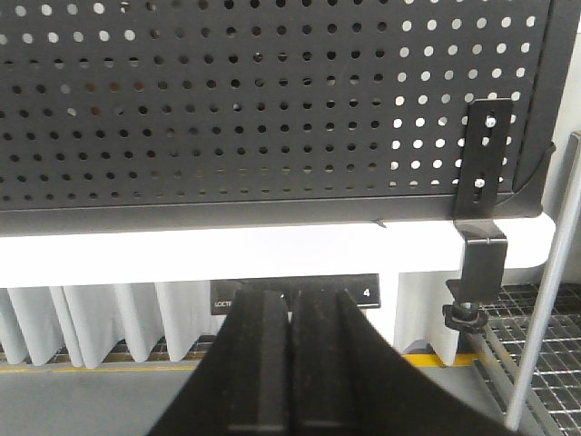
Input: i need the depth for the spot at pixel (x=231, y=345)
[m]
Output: 0.085 meters.
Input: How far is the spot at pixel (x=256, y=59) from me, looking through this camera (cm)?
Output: 30.4 centimeters.
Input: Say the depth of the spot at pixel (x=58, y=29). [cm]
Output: 29.0 centimeters.
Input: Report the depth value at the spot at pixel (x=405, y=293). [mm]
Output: 1232 millimeters.
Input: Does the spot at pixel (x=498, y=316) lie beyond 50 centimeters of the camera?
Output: Yep.
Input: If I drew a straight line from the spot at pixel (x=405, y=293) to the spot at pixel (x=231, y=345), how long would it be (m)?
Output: 1.213 meters.
